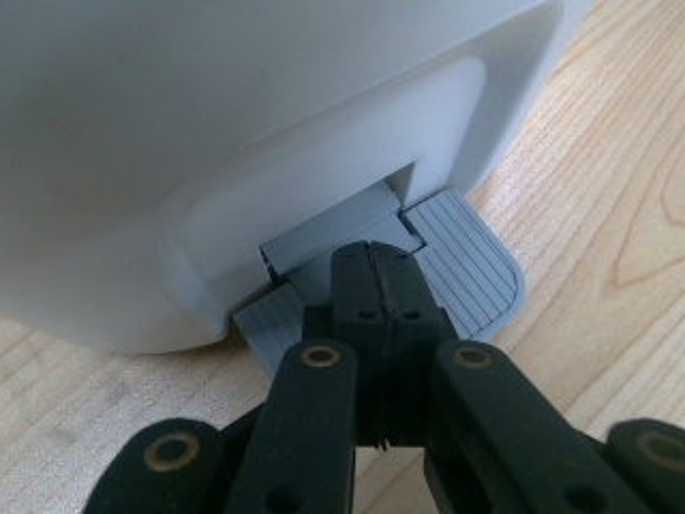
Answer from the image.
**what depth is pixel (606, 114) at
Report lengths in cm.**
It's 15.4cm away.

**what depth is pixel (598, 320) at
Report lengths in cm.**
It's 12.6cm away.

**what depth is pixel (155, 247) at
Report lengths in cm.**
It's 6.7cm away.

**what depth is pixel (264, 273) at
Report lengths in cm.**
It's 9.6cm away.

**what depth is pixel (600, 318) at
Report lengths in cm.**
It's 12.6cm away.

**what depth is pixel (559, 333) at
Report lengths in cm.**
It's 12.4cm away.

